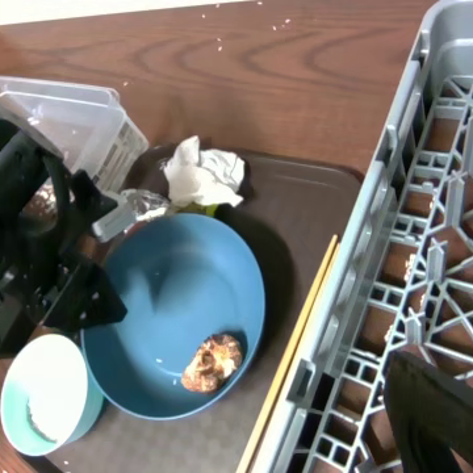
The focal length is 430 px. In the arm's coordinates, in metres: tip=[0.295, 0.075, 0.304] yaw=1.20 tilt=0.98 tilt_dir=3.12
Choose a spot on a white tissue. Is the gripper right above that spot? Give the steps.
White tissue: pixel (206, 172)
Spot straight below the gripper: (362, 432)
Offset right in the picture ~ -0.119 m
Offset up in the picture ~ 0.269 m
Picture right, in the arm's axes = (cos(yaw), sin(yaw)) = (cos(1.20), sin(1.20)) = (0.362, 0.932)
Picture up, in the arm's axes = (-sin(yaw), cos(yaw)) = (-0.932, 0.362)
Move = offset right * picture right + offset up * picture up = -0.119 * (0.362, 0.932) + 0.269 * (-0.932, 0.362) = (-0.294, -0.014) m
Target = tip + move = (0.295, 0.075) + (-0.294, -0.014) = (0.001, 0.061) m
Distance to move = sqrt((-0.294)**2 + (-0.014)**2) = 0.294 m
Lined up (within 0.02 m)? 0.294 >= 0.02, so no
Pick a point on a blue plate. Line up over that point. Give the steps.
Blue plate: pixel (183, 270)
Spot straight below the gripper: (362, 432)
Offset right in the picture ~ -0.160 m
Offset up in the picture ~ 0.167 m
Picture right, in the arm's axes = (cos(yaw), sin(yaw)) = (cos(1.20), sin(1.20)) = (0.362, 0.932)
Picture up, in the arm's axes = (-sin(yaw), cos(yaw)) = (-0.932, 0.362)
Move = offset right * picture right + offset up * picture up = -0.160 * (0.362, 0.932) + 0.167 * (-0.932, 0.362) = (-0.214, -0.089) m
Target = tip + move = (0.295, 0.075) + (-0.214, -0.089) = (0.081, -0.014) m
Distance to move = sqrt((-0.214)**2 + (-0.089)**2) = 0.232 m
Already lined up (within 0.02 m)? 0.232 >= 0.02, so no
